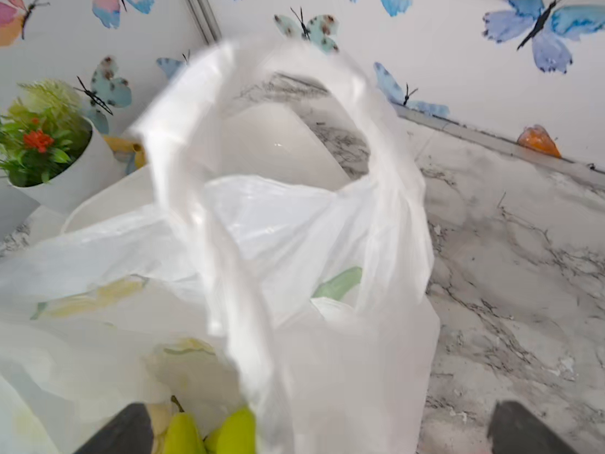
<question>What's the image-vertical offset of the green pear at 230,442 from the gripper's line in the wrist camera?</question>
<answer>Down by 21.2 centimeters</answer>
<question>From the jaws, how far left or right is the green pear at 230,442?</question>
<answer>Left by 7.1 centimeters</answer>
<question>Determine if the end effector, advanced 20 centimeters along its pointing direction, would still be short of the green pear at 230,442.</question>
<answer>No</answer>
